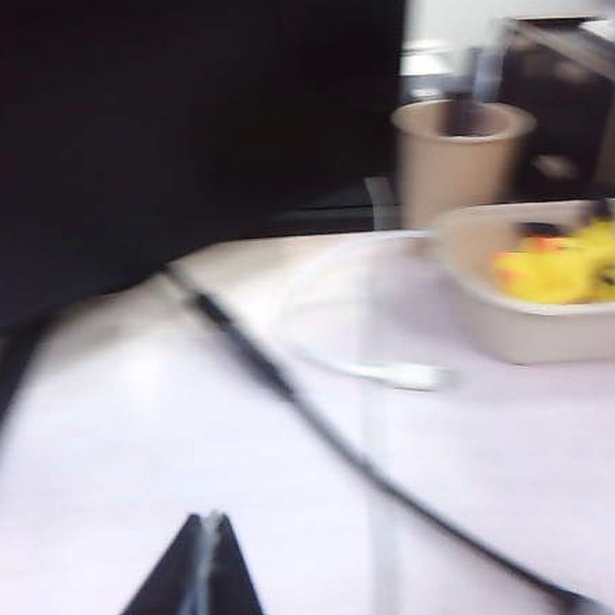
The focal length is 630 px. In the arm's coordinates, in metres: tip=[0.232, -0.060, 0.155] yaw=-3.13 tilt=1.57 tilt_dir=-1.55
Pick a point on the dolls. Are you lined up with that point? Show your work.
Dolls: pixel (560, 265)
Going straight down, the gripper lands: below the image
Offset right in the image: about 0.159 m
Offset up in the image: about 0.241 m
Image right, in the arm's axes = (cos(yaw), sin(yaw)) = (cos(-3.13), sin(-3.13)) = (-1.000, -0.012)
Image up, in the arm's axes = (-sin(yaw), cos(yaw)) = (0.012, -1.000)
Move = offset right * image right + offset up * image up = 0.159 * (-1.000, -0.012) + 0.241 * (0.012, -1.000) = (-0.156, -0.243) m
Goal = tip + move = (0.232, -0.060) + (-0.156, -0.243) = (0.076, -0.303) m
Distance to move = sqrt((-0.156)^2 + (-0.243)^2) = 0.289 m
Lined up (within 0.02 m)? 0.289 >= 0.02, so no
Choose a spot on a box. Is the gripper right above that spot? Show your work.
Box: pixel (553, 331)
Going straight down, the gripper lands: below the image
Offset right in the image: about 0.139 m
Offset up in the image: about 0.192 m
Image right, in the arm's axes = (cos(yaw), sin(yaw)) = (cos(-3.13), sin(-3.13)) = (-1.000, -0.012)
Image up, in the arm's axes = (-sin(yaw), cos(yaw)) = (0.012, -1.000)
Move = offset right * image right + offset up * image up = 0.139 * (-1.000, -0.012) + 0.192 * (0.012, -1.000) = (-0.137, -0.194) m
Goal = tip + move = (0.232, -0.060) + (-0.137, -0.194) = (0.095, -0.254) m
Distance to move = sqrt((-0.137)^2 + (-0.194)^2) = 0.237 m
Lined up (within 0.02 m)? 0.237 >= 0.02, so no
